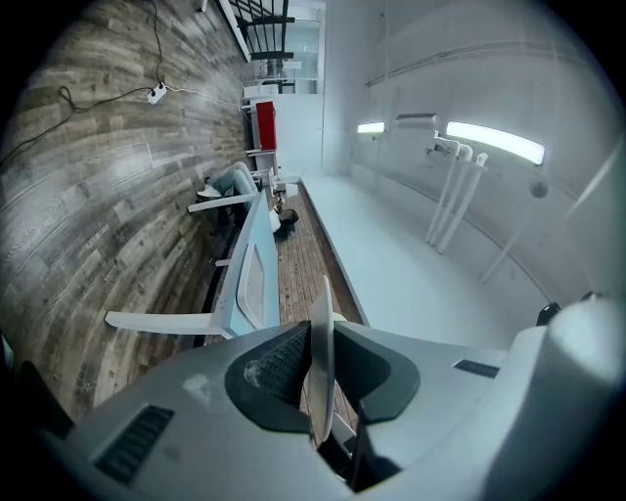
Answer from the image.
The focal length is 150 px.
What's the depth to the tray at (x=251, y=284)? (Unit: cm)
Maybe 55 cm.
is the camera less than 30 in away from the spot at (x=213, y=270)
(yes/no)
no
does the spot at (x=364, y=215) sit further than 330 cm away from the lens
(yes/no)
no
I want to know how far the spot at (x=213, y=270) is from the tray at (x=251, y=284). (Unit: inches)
roughly 53 in
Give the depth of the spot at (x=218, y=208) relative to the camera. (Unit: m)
I'd estimate 1.58 m.
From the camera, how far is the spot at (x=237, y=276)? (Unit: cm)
49 cm or so.
